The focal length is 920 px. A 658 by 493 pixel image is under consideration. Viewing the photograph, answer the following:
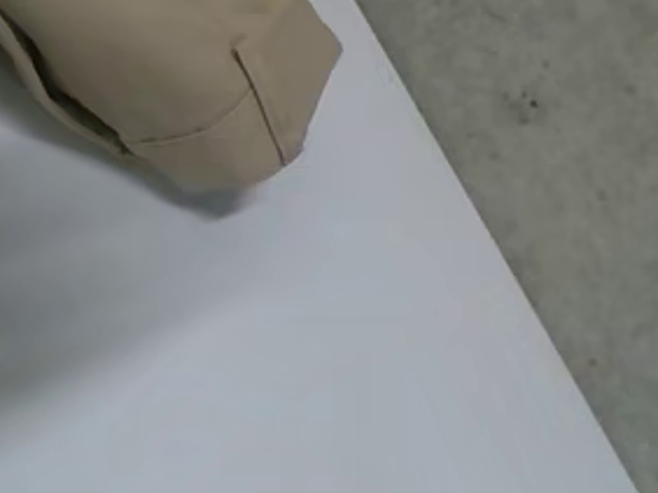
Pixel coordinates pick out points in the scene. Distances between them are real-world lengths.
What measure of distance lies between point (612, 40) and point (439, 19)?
12.4 cm

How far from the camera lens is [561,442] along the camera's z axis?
625 mm

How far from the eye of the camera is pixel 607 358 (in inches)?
27.27

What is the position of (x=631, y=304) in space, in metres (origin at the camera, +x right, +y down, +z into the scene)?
(0.212, 0.040, 0.677)

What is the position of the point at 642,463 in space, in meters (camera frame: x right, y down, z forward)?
(0.224, 0.154, 0.698)

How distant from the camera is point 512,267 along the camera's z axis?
0.705m

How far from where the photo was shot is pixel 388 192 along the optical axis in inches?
23.28

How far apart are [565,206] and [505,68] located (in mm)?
109

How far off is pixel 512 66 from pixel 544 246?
134 mm

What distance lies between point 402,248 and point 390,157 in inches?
3.15

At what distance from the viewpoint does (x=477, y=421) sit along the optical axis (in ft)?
1.770

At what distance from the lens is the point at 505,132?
687mm

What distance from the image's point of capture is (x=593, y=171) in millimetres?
667

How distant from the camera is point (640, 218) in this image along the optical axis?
66.2cm

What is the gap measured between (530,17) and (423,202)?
160mm

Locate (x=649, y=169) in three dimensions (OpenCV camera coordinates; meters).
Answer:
(0.220, -0.054, 0.653)

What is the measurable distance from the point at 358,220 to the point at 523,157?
19.8 cm

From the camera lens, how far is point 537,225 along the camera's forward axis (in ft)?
2.271
